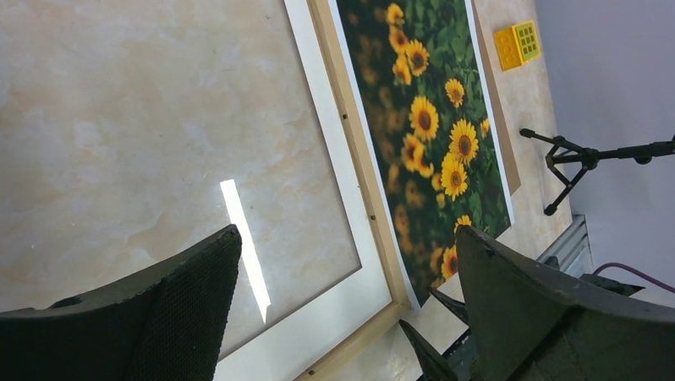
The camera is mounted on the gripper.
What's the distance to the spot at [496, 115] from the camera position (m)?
approx. 0.575 m

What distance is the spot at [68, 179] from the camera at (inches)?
approx. 8.6 in

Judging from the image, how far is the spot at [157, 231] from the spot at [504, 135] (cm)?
approx. 53.1 cm

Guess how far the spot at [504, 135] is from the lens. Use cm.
approx. 58.5 cm

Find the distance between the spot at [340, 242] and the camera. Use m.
approx. 0.350 m

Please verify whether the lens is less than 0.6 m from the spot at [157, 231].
yes

